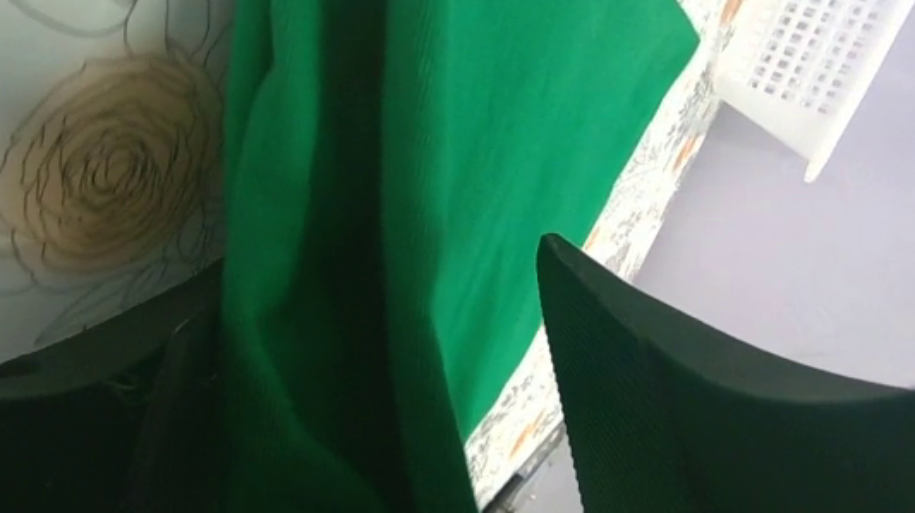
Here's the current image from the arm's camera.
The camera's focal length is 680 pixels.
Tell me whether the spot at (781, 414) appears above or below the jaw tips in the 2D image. The spot at (781, 414) appears below the jaw tips in the 2D image.
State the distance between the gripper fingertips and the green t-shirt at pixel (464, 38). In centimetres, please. The distance from the fingertips to the green t-shirt is 4.7 cm.
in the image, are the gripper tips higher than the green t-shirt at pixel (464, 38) No.
